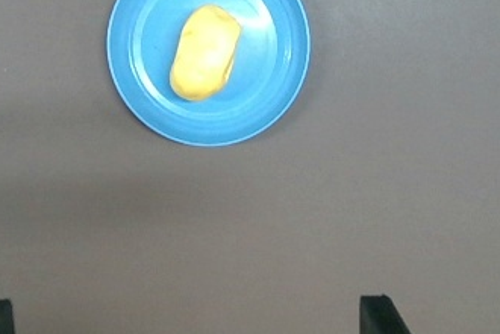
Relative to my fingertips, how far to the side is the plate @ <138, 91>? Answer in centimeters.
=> Left by 7 centimeters.
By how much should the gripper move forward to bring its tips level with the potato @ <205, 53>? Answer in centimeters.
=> 39 centimeters.
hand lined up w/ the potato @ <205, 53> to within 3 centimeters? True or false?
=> False.
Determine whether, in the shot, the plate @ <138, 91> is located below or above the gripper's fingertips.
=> Above.
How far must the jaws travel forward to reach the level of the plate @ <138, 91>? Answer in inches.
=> 17 inches.
